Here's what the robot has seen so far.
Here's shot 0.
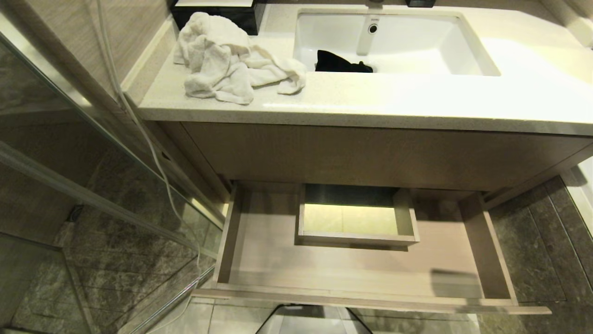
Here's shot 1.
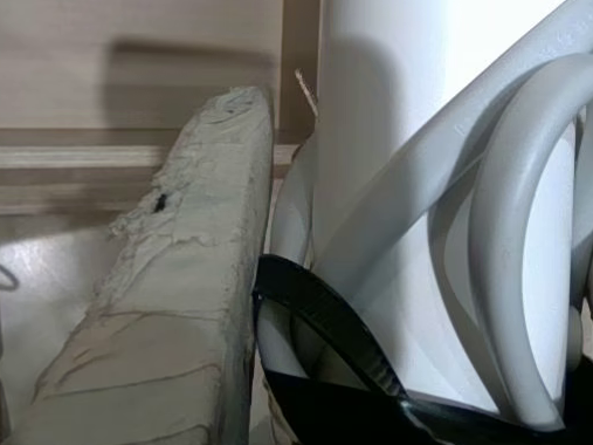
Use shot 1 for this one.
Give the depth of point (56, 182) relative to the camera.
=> approx. 556 millimeters
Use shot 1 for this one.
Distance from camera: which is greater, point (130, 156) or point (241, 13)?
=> point (241, 13)
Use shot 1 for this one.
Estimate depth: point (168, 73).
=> approx. 715 millimeters
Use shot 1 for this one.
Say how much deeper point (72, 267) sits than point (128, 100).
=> approx. 273 millimeters
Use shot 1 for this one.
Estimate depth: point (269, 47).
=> approx. 741 millimeters
